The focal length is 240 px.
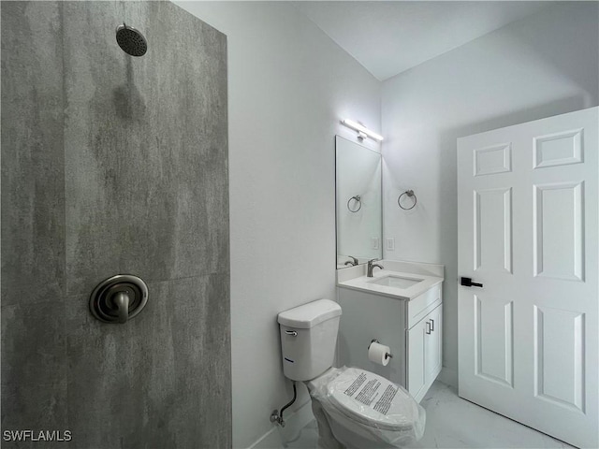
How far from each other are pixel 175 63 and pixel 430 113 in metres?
1.98

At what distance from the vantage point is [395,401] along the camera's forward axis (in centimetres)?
113

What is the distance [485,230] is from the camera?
167 centimetres

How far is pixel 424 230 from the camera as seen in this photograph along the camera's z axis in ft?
6.83

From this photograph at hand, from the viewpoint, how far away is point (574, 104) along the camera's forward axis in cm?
148

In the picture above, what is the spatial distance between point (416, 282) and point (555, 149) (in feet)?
3.95

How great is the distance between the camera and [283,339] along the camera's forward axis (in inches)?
53.1

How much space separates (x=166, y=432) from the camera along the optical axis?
884 mm

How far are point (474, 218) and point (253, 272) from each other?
1585mm

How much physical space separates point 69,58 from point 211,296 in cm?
90

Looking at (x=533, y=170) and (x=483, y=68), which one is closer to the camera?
(x=533, y=170)

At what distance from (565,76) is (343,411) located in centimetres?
234

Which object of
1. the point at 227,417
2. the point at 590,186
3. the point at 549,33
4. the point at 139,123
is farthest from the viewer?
the point at 549,33

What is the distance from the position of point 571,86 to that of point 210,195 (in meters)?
2.23

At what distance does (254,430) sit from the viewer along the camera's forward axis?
125 centimetres

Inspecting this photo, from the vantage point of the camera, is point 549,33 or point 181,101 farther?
point 549,33

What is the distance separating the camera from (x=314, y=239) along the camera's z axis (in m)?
1.63

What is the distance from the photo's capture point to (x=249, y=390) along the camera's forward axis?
1.23 m

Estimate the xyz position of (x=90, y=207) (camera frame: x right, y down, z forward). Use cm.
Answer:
(-63, -5, 73)

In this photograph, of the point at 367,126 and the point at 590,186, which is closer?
the point at 590,186

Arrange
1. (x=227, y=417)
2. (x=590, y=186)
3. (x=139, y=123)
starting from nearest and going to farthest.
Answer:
(x=139, y=123)
(x=227, y=417)
(x=590, y=186)

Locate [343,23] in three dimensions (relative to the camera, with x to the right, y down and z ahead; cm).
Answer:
(30, -137, 165)

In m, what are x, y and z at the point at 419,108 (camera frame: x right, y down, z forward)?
(1.05, -1.02, 2.11)
